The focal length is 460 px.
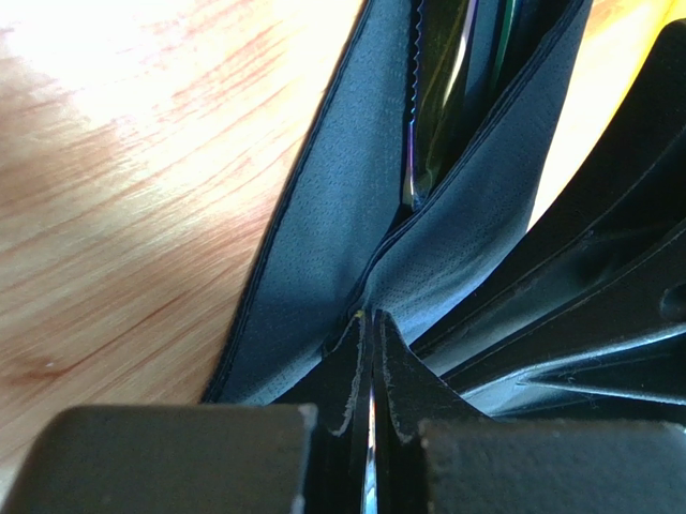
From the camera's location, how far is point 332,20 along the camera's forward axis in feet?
0.233

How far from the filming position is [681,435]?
0.031 meters

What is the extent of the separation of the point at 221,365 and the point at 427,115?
0.234ft

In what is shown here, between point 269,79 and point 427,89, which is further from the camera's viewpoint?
point 427,89

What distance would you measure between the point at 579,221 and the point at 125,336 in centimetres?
10.6

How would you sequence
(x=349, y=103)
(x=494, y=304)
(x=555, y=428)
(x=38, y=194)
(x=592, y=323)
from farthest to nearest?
(x=494, y=304)
(x=592, y=323)
(x=349, y=103)
(x=38, y=194)
(x=555, y=428)

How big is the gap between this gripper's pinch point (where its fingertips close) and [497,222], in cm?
5.3

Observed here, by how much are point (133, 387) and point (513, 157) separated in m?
0.118

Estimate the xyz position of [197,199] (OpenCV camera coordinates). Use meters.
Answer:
(-0.022, -0.009, 0.071)

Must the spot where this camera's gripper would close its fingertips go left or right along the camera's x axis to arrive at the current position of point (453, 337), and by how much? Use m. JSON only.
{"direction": "right", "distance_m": 0.022}

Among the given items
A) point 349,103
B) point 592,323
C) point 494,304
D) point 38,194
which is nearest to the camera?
point 38,194

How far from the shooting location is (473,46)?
102mm

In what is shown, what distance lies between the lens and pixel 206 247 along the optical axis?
0.079m

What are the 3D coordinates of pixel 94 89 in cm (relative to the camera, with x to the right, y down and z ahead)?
(-2.6, -1.8, 5.1)

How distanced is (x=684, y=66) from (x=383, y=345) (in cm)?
9.1

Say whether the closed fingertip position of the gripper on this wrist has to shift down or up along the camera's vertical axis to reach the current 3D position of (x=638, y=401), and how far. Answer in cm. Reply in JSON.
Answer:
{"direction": "down", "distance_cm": 2.1}

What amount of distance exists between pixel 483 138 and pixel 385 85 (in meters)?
0.047

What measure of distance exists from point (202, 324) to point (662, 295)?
0.316ft

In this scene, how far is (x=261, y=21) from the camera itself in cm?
6.2

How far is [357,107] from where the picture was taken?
85mm

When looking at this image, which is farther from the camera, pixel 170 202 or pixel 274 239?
pixel 274 239

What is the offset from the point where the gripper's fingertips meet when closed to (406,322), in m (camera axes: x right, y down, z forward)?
(0.012, 0.002, 0.006)

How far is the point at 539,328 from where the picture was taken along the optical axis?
113 mm

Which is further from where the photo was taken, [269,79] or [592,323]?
[592,323]

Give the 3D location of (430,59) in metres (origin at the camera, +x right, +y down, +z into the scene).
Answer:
(0.018, -0.040, 0.093)

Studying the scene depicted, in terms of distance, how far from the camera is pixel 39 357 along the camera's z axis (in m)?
0.066

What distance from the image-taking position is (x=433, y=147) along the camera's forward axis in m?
0.111
